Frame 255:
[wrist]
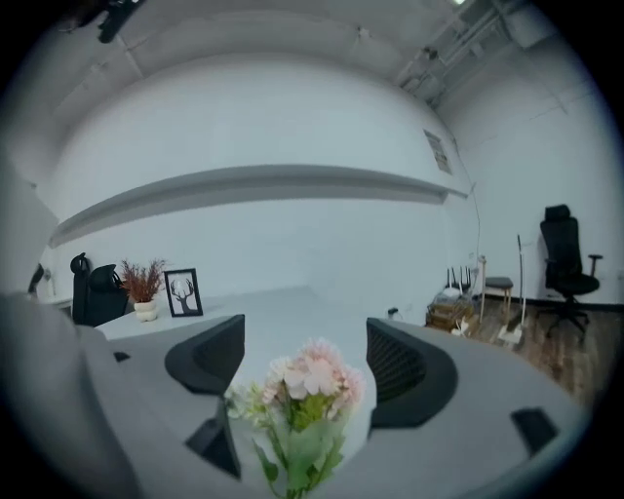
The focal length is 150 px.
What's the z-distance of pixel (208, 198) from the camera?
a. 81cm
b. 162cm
a
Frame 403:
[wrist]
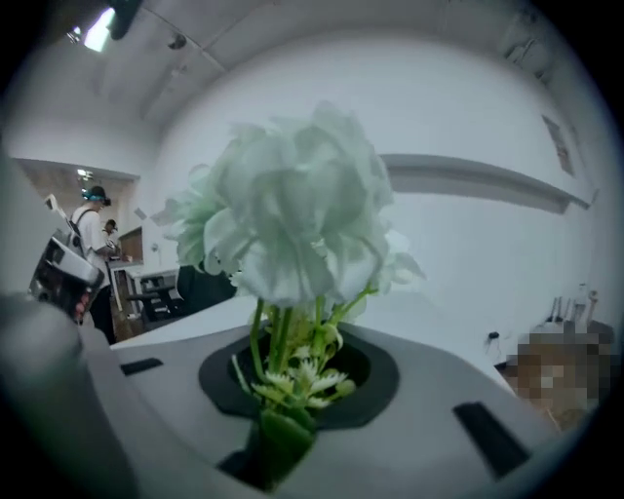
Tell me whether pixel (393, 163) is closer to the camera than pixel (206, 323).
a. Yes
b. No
b
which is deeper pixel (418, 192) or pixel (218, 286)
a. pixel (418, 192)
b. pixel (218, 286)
b
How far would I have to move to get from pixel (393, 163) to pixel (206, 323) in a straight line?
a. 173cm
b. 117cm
b
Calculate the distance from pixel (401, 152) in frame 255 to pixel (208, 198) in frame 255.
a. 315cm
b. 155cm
b
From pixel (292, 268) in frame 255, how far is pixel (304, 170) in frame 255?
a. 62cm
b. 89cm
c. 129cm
a
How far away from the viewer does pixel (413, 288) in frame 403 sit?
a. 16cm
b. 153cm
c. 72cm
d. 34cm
c
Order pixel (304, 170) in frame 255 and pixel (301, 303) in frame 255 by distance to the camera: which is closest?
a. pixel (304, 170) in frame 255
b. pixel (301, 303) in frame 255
b
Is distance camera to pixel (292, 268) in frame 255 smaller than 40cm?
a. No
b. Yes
a
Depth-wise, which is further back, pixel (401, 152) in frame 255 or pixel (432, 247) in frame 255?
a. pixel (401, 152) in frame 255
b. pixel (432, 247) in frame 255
b
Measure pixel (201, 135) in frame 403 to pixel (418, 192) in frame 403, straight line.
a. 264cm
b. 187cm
b
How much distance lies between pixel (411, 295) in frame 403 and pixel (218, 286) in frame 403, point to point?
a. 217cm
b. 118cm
b
